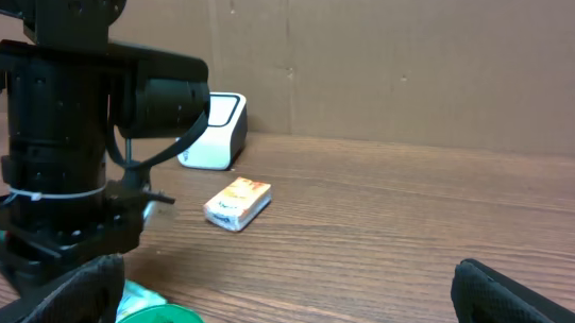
Determine whether the spot at (369, 288) is located at a distance greater than 20 inches from the camera. Yes or no?
no
What depth does the camera see the spot at (258, 108) at? Report lengths in inches. Just the number.
25.8
How far is the spot at (151, 39) from me, looking through this camera? Report lengths in inches. Just the number.
25.6
Tell me the distance from the camera to the spot at (43, 62). Report lengths in inches. Just the number.
7.8
Verify: the spot at (155, 35) has smaller depth from the camera than the spot at (317, 305). Yes or no?
no
Give me the direct distance from the spot at (151, 39) to the spot at (369, 288). Report lengths in inches. Just the number.
23.0
